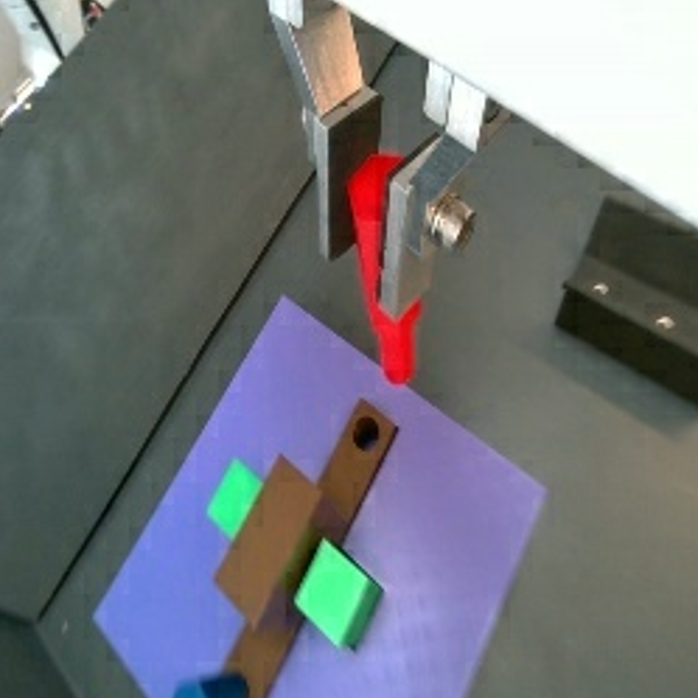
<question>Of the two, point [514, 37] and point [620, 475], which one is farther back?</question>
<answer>Of point [514, 37] and point [620, 475], the more remote from the camera is point [620, 475].</answer>
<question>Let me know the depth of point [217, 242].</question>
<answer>The distance between the lens and point [217, 242] is 43.2 cm.</answer>
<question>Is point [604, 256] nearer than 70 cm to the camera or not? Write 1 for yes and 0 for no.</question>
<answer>1</answer>
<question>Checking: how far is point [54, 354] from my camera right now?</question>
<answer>The camera depth at point [54, 354] is 36.7 cm.</answer>
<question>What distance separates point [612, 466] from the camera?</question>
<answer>Relative to the camera, point [612, 466] sits at a depth of 33.2 cm.</answer>
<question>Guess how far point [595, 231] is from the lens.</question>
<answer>Point [595, 231] has a depth from the camera of 37.8 cm.</answer>
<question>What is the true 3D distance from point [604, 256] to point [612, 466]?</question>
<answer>The straight-line distance between point [604, 256] and point [612, 466] is 13.7 cm.</answer>
